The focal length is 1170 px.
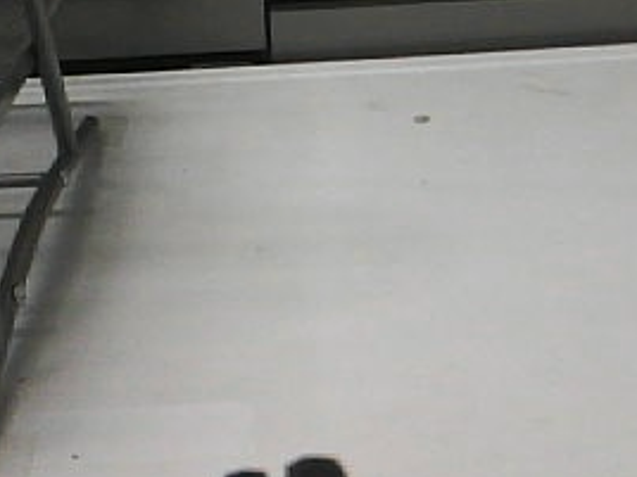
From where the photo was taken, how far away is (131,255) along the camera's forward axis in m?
0.509

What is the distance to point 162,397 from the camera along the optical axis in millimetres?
420

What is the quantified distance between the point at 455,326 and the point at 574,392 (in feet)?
0.186

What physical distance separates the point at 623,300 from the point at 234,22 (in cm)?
31.4

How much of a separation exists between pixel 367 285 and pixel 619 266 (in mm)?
102

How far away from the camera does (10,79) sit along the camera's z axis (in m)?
0.506

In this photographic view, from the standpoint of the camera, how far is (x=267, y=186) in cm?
56.1

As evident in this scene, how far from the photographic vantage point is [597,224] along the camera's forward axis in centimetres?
51.4

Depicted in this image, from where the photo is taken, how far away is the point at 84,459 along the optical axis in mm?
392

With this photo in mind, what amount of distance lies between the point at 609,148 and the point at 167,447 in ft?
0.944

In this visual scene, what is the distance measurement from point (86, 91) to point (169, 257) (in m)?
0.202

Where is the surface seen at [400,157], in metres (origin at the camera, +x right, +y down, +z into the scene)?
(0.040, -0.040, 0.578)

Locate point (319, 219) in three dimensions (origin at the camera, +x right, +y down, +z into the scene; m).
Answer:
(0.000, -0.009, 0.531)

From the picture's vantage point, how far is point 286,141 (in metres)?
0.604

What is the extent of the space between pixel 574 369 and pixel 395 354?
64 mm

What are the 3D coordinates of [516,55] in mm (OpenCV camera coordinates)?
(115, -106, 685)

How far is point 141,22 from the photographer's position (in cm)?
67.9

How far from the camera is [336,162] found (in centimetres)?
57.9
